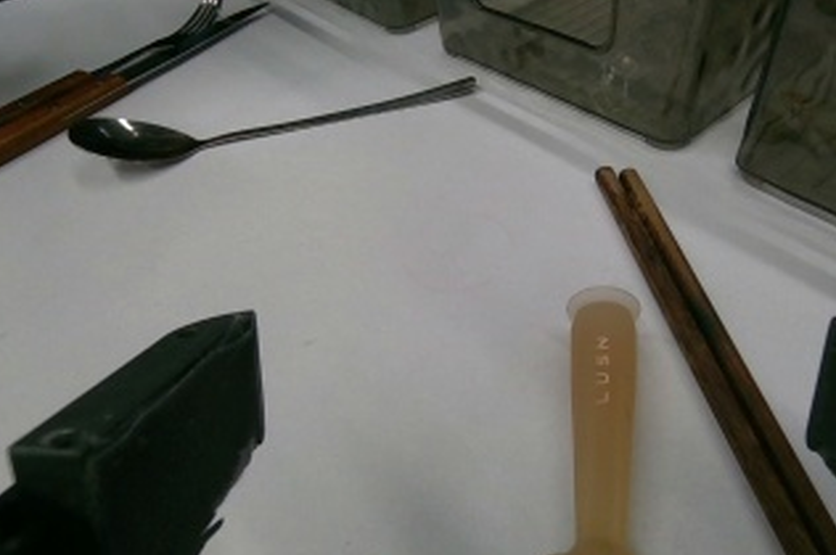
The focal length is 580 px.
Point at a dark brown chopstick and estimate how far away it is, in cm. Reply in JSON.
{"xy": [805, 529], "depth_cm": 12.7}
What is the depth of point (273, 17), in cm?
36.5
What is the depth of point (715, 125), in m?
0.23
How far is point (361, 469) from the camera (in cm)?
15.2
